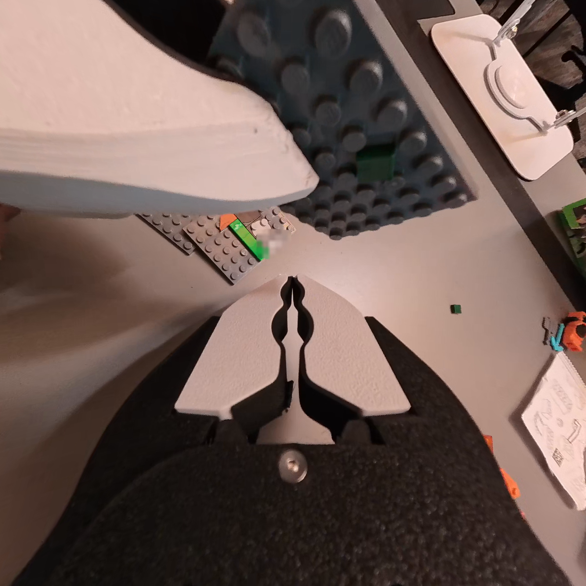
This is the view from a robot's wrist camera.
estimated depth of point [545, 307] ... 264 millimeters
point [215, 333] or point [505, 77] farther away ... Point [505, 77]
real distance point [505, 77] to point [545, 307] ... 291 millimeters
point [353, 263] camera depth ... 201 millimeters
est. distance point [16, 304] to point [215, 333] ... 127 millimeters
lens-to-point [531, 137] distance ... 317 millimeters
